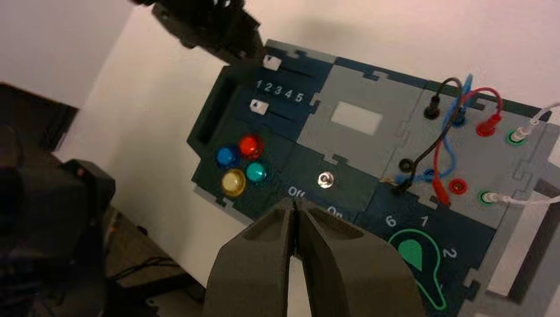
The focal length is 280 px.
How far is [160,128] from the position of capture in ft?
1.71

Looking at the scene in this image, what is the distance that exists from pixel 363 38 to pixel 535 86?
209 millimetres

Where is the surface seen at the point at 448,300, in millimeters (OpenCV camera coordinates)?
(141, 121, 232)

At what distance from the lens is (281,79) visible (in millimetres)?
340

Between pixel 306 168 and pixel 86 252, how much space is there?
33.1 centimetres

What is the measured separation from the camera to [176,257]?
447mm

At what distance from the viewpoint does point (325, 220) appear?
0.11 m

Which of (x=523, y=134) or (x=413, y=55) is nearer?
(x=523, y=134)

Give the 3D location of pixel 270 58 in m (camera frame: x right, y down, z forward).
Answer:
(-0.010, -0.123, 0.352)

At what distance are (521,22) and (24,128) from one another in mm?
914

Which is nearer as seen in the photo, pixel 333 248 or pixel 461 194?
pixel 333 248

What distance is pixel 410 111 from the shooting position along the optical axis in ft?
0.90

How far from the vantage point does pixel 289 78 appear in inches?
13.22

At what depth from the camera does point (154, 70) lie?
0.56 m

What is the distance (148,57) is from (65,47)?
16.7 cm

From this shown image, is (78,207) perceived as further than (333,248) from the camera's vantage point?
Yes

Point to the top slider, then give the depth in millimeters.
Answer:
(271, 63), 350 millimeters

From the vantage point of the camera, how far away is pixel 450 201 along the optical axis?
0.806 ft
